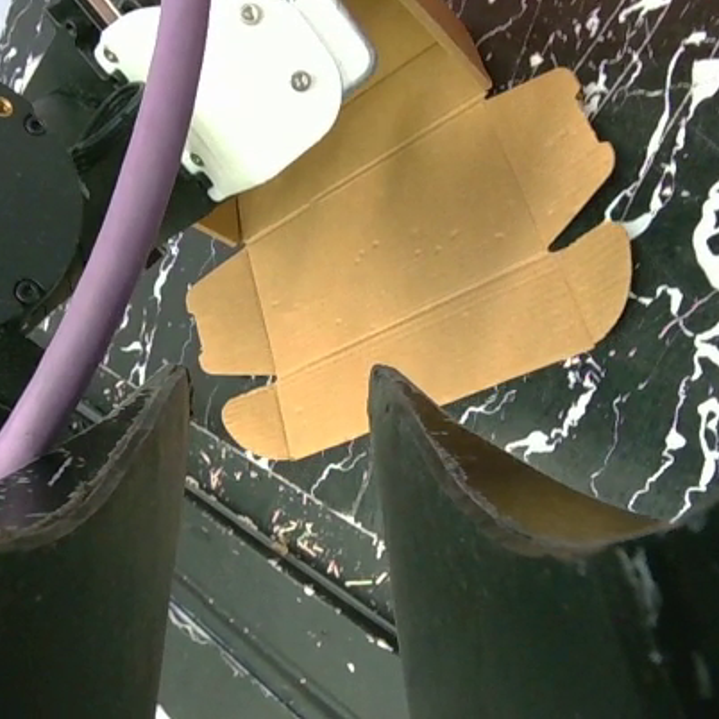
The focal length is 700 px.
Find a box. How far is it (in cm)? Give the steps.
Location: (396, 249)
Opposite edges: (211, 233), (576, 96)
Span in pixels = √((576 - 211)² + (233 - 96)²) = 390 px
Real span ≈ 22.0 cm
Depth = focal length · real span / span in pixels = 700 · 22.0 / 390 = 39.5 cm
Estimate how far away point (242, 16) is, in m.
0.170
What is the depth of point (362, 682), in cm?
34.9
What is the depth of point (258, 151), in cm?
17.8
